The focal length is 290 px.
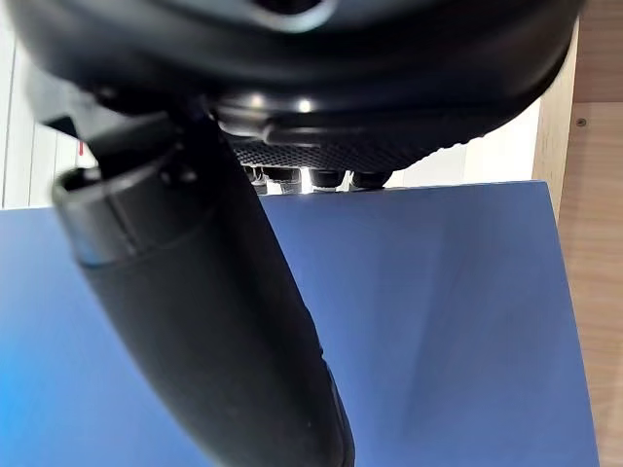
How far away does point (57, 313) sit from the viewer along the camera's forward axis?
0.094m

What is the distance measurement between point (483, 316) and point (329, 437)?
0.265 feet

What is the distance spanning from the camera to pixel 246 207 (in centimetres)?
6.2

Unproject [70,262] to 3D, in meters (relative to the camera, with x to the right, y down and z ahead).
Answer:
(-0.082, 0.009, 0.097)

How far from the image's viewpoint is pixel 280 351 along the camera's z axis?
0.210 feet

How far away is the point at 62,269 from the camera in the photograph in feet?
0.311

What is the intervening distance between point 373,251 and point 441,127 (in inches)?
2.56

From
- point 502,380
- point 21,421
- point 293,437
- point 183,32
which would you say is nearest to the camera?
point 183,32

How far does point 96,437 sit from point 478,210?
163 millimetres

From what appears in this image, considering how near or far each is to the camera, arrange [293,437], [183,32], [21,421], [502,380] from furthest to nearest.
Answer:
[502,380]
[21,421]
[293,437]
[183,32]

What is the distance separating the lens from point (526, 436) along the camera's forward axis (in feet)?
0.399

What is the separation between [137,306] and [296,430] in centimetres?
4.5

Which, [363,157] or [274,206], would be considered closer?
[363,157]

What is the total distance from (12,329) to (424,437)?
15.4 centimetres

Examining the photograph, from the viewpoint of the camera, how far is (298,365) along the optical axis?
69mm

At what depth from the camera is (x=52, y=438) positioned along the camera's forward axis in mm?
93

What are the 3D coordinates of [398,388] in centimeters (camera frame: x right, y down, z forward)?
(3.3, 6.2, 11.9)

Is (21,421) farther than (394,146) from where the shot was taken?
Yes

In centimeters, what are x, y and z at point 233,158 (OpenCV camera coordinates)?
(-1.8, -1.6, 6.1)

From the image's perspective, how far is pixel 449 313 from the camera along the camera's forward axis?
0.395 ft

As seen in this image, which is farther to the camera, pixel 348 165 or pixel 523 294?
pixel 523 294

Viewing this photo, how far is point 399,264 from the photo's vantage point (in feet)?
0.399

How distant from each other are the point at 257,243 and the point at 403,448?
11.3cm
